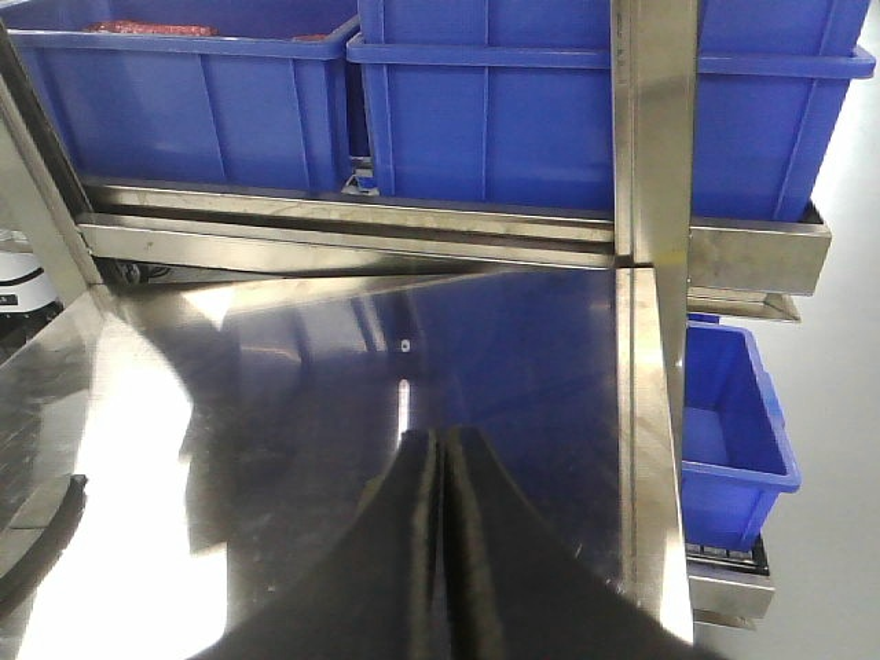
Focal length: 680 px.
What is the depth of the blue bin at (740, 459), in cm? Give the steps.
Actual span ≈ 37.2 cm
Edge pixels: (738, 549), (745, 330)
Apparent span = √((745 - 738)² + (549 - 330)²) = 219 px
Distance from the camera = focal length · actual span / apparent span = 680 · 37.2 / 219 = 115.5 cm
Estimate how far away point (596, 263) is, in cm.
66.1
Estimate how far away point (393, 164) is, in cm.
73.4
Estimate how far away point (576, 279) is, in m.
0.634
